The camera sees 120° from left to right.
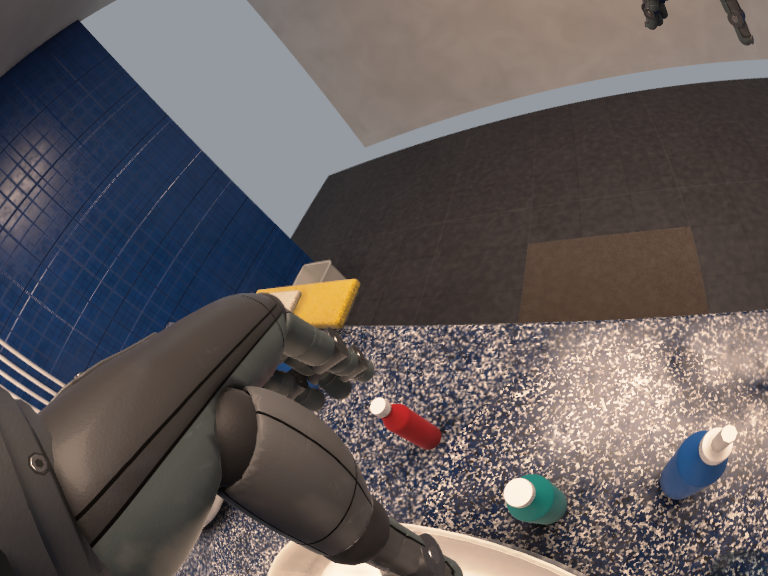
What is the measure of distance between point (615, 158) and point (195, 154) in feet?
8.957

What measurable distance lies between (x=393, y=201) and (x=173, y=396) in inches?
116.43

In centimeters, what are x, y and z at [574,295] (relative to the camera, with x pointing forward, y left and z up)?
(155.1, -88.4, -3.5)

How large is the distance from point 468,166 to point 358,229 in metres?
1.013

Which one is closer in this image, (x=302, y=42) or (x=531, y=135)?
(x=531, y=135)

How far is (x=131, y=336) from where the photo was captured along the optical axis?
1.785 meters

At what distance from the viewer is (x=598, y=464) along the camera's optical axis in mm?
447

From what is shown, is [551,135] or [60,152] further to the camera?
[551,135]

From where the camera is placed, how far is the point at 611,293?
144.0 cm

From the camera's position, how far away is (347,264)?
9.003 feet

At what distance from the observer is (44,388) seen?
3.963ft

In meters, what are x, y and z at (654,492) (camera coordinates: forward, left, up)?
(0.369, -0.387, -0.293)

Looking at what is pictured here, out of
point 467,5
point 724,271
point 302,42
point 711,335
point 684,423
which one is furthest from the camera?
point 302,42

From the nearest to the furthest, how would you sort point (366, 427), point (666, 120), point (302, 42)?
point (366, 427) < point (666, 120) < point (302, 42)

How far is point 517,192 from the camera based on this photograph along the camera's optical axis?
2.185 meters

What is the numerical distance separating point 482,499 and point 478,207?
2043 mm

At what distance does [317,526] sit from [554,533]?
0.525 metres

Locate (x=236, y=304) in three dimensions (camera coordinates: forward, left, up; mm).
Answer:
(115, 49, -5)

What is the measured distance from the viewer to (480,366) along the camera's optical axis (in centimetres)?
67.4

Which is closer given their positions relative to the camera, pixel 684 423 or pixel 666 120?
pixel 684 423

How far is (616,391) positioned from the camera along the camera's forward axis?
49.6cm

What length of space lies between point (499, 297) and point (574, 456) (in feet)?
4.516

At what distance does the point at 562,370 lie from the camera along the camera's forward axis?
0.574 metres
